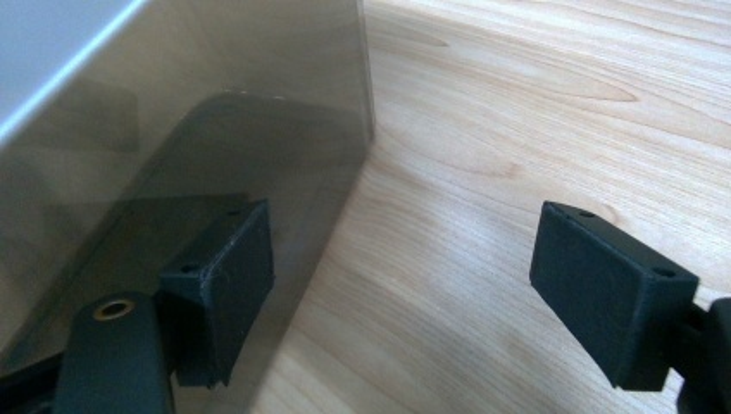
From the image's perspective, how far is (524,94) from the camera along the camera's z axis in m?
0.18

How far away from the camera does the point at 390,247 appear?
15.6cm

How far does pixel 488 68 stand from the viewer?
198 millimetres

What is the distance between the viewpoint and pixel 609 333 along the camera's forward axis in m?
0.07

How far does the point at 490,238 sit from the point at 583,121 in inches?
2.90

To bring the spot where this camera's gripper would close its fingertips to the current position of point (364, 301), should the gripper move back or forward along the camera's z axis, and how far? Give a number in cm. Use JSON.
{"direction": "forward", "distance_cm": 3.4}

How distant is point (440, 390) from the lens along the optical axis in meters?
0.12

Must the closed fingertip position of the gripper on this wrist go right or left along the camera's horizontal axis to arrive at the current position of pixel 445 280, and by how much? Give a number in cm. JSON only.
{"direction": "right", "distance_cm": 2.2}

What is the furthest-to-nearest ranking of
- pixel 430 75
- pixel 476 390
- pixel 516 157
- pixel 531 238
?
pixel 430 75 → pixel 516 157 → pixel 531 238 → pixel 476 390

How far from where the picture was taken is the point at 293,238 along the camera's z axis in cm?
16.7

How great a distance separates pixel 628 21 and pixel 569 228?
0.17 m

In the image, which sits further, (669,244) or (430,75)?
(430,75)

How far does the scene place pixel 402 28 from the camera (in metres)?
0.23

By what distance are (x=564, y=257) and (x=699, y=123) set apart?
0.409 ft

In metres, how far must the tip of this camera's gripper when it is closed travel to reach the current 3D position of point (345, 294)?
0.05

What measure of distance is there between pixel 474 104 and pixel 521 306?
0.10m

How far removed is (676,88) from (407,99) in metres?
0.12

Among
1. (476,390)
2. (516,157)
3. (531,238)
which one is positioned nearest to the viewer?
(476,390)

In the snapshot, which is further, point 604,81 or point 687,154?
point 604,81

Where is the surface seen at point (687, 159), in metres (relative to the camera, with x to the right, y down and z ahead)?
(0.130, -0.019, 0.150)

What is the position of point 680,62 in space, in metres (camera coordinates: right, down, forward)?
(0.148, -0.067, 0.175)

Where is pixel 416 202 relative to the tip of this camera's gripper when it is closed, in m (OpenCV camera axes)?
(0.014, -0.008, 0.052)

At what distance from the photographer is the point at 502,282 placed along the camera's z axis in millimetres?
139

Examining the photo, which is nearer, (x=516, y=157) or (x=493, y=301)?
(x=493, y=301)

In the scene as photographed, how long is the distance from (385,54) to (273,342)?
16.8cm

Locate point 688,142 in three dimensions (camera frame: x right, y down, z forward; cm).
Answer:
(13.3, -2.6, 15.3)

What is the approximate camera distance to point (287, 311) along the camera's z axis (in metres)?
0.15
